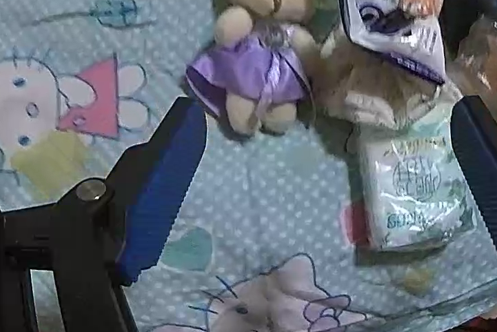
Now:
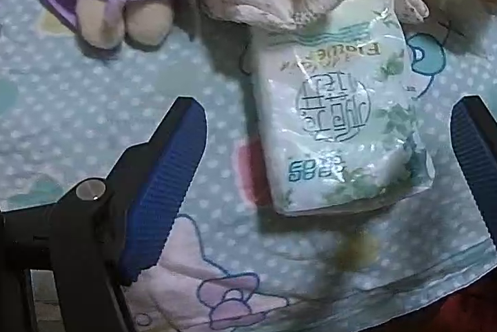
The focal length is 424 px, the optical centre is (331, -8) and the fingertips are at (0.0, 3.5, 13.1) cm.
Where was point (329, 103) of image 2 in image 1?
[414, 177]
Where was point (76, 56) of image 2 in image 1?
[218, 138]
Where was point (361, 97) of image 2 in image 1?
[435, 173]
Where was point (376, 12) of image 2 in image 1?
[443, 116]
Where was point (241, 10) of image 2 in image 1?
[359, 114]
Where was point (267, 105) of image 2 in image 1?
[373, 178]
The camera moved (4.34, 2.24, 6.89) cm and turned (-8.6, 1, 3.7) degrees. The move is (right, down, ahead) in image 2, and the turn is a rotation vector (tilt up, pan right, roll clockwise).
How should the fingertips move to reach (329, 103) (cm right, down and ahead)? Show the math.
Same point in image 1: (414, 177)
Lens distortion: too large to triangulate
Depth ≈ 13.6 cm
Right of the camera = (x - centre x) * depth / focal length = (329 - 331) * 13.6 / 424 = -0.1 cm
Down from the camera = (y - centre y) * depth / focal length = (103 - (-8)) * 13.6 / 424 = 3.6 cm
From the fingertips = (right, down, depth) - fingertips = (-0.1, 3.6, 13.6) - (0.0, 3.5, 13.1) = (-0.1, 0.1, 0.5) cm
Would the fingertips close on that exact spot? yes
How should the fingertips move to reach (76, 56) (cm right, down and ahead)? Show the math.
Same point in image 1: (218, 138)
Lens distortion: too large to triangulate
Depth ≈ 14.4 cm
Right of the camera ≈ -10.1 cm
Down from the camera ≈ 2.5 cm
From the fingertips = (right, down, depth) - fingertips = (-10.1, 2.5, 14.4) - (0.0, 3.5, 13.1) = (-10.1, -1.0, 1.3) cm
Would the fingertips close on that exact spot? no
